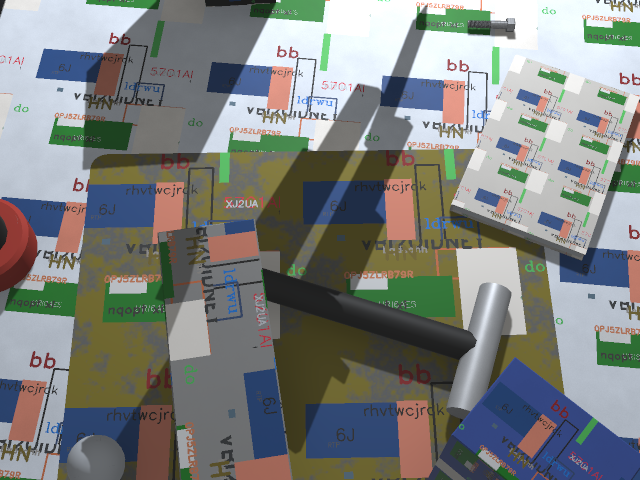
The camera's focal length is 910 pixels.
With the ball at 96,459 as zero, what's the depth of the book at 546,156?
Answer:
14.9cm.
Tell me the distance from the camera to the bolt at 493,24.
Answer:
87.9cm.
Assess if pixel 201,479 is at a larger distance from the camera than pixel 151,299. Reply YES or NO.
Answer:
NO.
whether the hammer at 411,328 is farther from the viewer than pixel 565,467
Reply YES or NO.
Answer:
YES.
Out of pixel 540,141 and pixel 254,345, which one is the farther away?
Answer:
Pixel 540,141.
